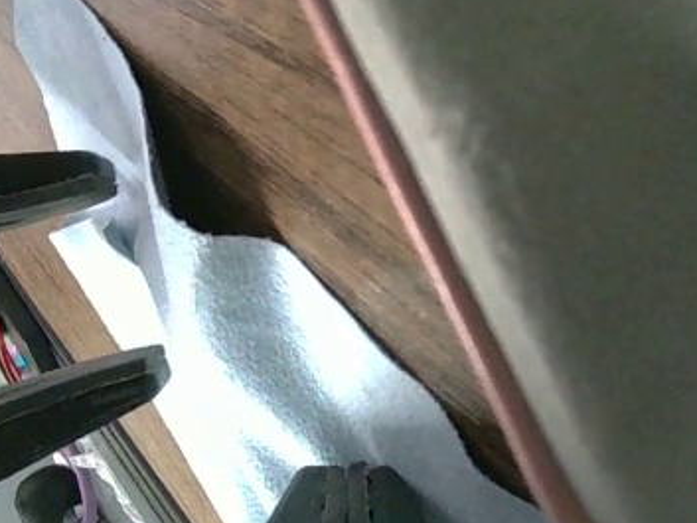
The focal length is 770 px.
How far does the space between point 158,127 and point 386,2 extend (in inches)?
2.98

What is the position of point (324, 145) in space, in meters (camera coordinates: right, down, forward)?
(-0.002, -0.011, 0.069)

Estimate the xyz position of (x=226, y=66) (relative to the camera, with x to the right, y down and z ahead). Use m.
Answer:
(-0.013, -0.020, 0.078)

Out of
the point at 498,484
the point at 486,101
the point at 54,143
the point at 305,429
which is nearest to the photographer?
the point at 486,101

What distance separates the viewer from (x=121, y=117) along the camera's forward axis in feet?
0.356

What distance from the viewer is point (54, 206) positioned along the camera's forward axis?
0.109 meters

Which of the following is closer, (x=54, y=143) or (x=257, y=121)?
(x=257, y=121)

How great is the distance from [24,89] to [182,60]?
8.9 cm

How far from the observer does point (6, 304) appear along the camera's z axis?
37.2cm

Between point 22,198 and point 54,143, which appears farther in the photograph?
point 54,143

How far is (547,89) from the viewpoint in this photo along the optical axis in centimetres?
3.3

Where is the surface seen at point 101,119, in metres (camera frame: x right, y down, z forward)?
(-0.037, -0.022, 0.115)

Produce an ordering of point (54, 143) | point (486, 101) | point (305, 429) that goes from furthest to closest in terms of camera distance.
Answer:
point (54, 143), point (305, 429), point (486, 101)

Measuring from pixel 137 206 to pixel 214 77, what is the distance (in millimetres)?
42

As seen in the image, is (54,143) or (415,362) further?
(54,143)

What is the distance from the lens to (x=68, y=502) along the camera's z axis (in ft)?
2.246

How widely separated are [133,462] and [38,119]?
18.5 centimetres

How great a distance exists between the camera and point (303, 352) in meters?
0.092

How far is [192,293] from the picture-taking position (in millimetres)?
95

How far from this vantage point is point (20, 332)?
0.362 metres

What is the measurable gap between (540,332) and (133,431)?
0.261 meters

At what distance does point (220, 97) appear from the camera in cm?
8.2
